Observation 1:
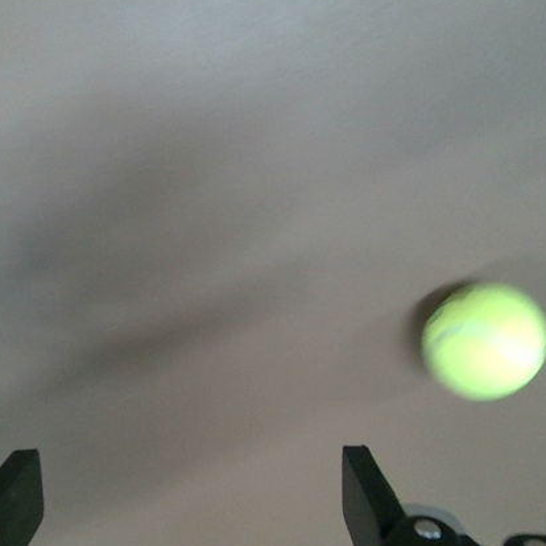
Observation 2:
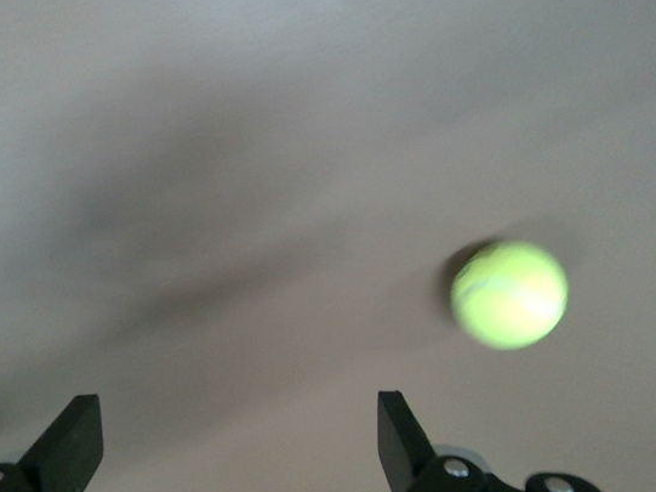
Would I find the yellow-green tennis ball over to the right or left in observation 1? right
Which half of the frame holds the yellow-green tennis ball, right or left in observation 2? right
